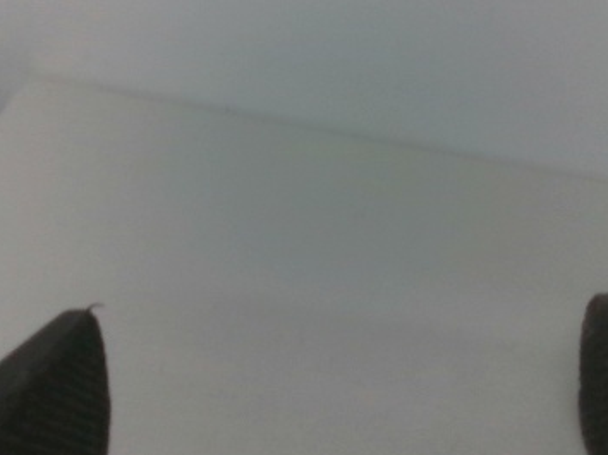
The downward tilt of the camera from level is 38 degrees.
